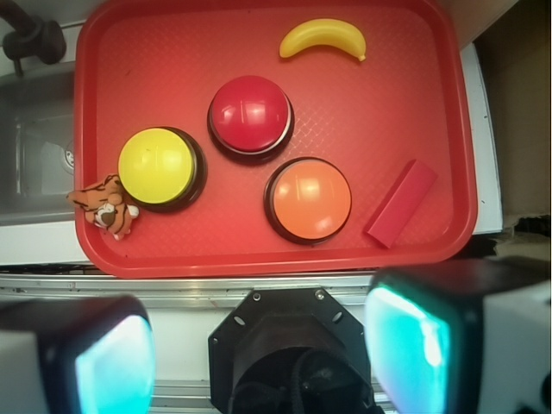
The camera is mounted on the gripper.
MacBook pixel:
Not found
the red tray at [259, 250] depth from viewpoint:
30.4 centimetres
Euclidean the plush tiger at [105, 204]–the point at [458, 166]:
38.0 centimetres
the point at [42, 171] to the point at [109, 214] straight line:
11.7 centimetres
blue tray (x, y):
No blue tray in view
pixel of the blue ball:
Blue ball not found
